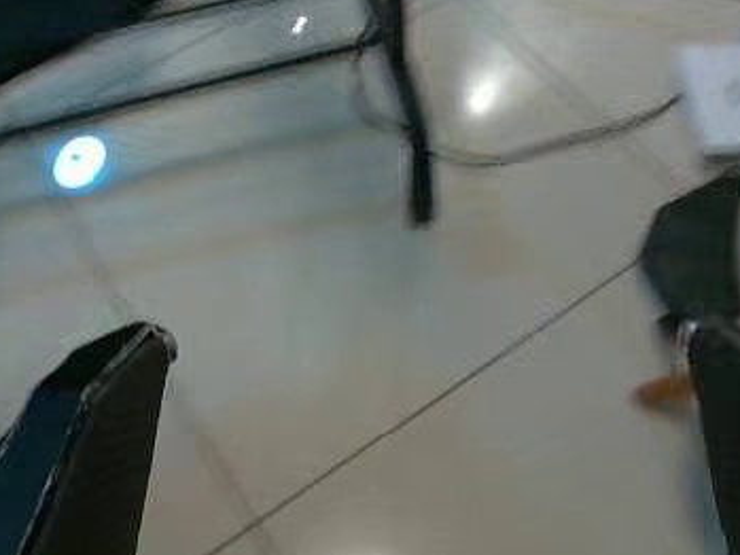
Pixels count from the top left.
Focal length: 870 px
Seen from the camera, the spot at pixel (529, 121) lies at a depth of 1.065 meters.
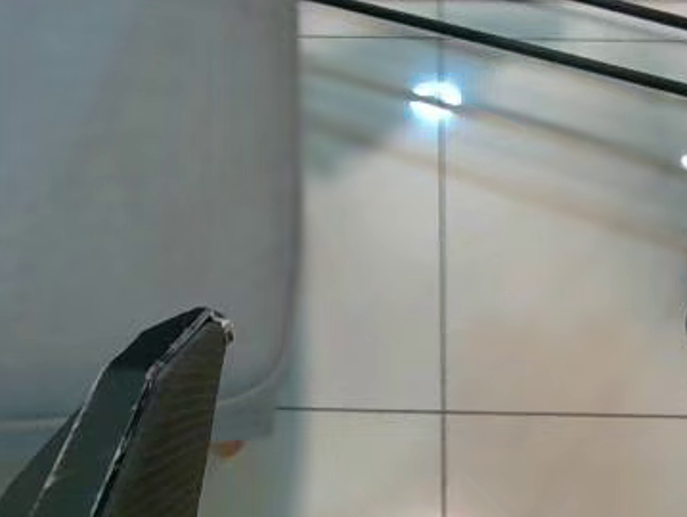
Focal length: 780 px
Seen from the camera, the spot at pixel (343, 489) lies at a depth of 0.819 meters.
